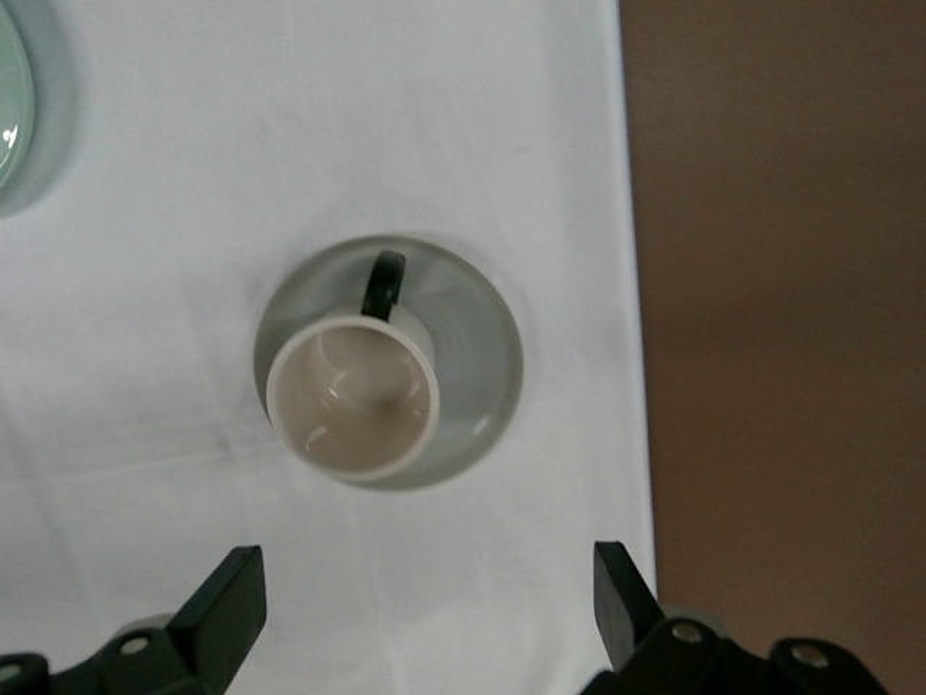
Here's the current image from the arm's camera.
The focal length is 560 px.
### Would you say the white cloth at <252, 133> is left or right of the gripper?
I'm going with left.

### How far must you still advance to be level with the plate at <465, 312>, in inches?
Approx. 8.4in.

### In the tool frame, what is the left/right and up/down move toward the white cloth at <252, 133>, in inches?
Go 4.6in to the left and 6.7in up.

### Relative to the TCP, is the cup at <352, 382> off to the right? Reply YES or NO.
NO.

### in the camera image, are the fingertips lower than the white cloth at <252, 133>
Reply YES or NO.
YES.

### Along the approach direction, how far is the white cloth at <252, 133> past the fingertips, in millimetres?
196mm or so.

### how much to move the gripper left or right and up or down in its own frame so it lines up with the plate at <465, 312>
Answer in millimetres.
Go 12mm to the right and 60mm up.

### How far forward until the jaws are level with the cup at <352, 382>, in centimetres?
21.7cm forward.

